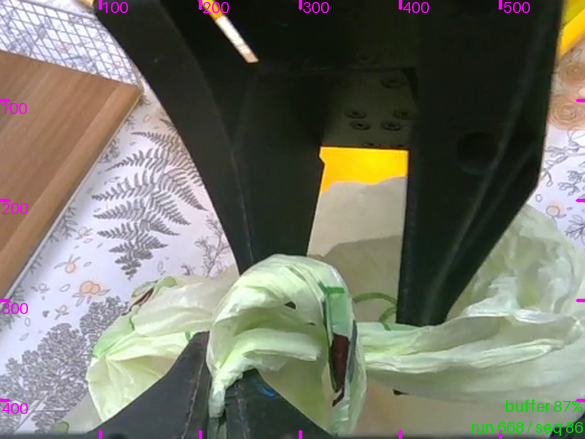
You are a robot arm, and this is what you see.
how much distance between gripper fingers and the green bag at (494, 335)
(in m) 0.076
